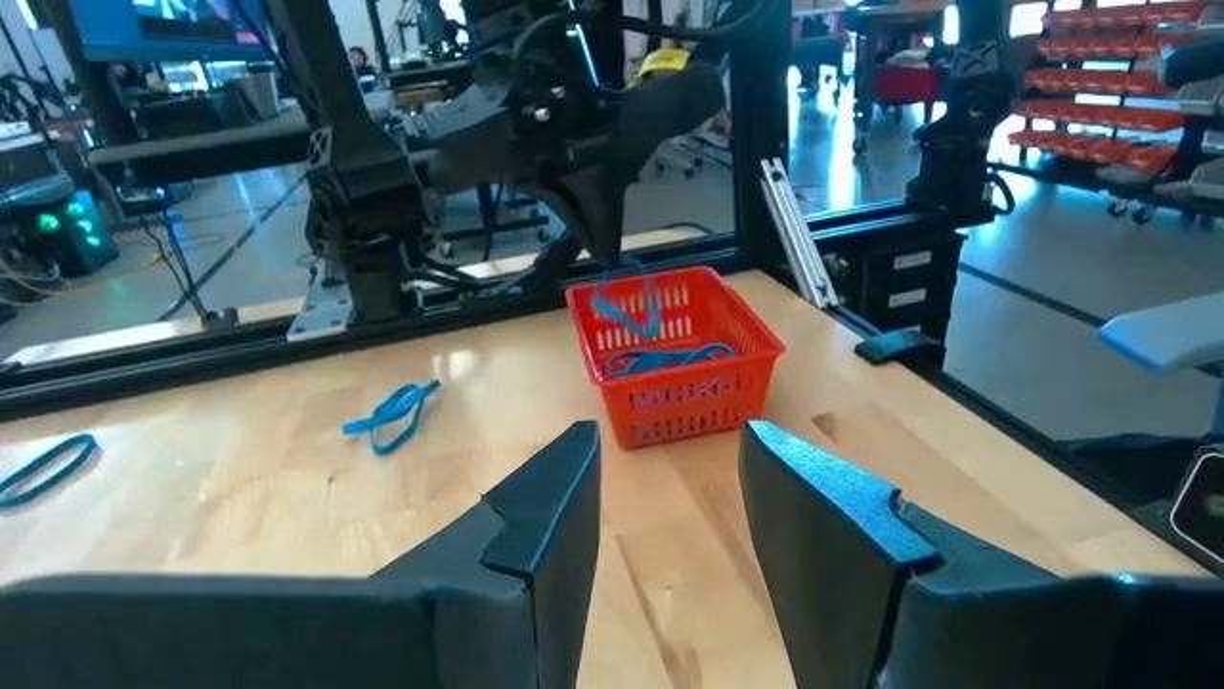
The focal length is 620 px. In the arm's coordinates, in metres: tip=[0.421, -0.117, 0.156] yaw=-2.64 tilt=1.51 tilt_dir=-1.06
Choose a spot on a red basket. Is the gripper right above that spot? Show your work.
Red basket: pixel (677, 402)
Going straight down, the gripper lands: below the picture
Gap right in the picture ≈ 0.011 m
Gap up in the picture ≈ 0.226 m
Picture right, in the arm's axes = (cos(yaw), sin(yaw)) = (cos(-2.64), sin(-2.64)) = (-0.877, -0.481)
Picture up, in the arm's axes = (-sin(yaw), cos(yaw)) = (0.481, -0.877)
Move = gap right · picture right + gap up · picture up = 0.011 · (-0.877, -0.481) + 0.226 · (0.481, -0.877) = (0.099, -0.203) m
New position = tip + move = (0.421, -0.117) + (0.099, -0.203) = (0.520, -0.320) m
Length of the move = √(0.099² + (-0.203)²) = 0.226 m
Lined up (within 0.02 m)? 0.226 ≥ 0.02, so no
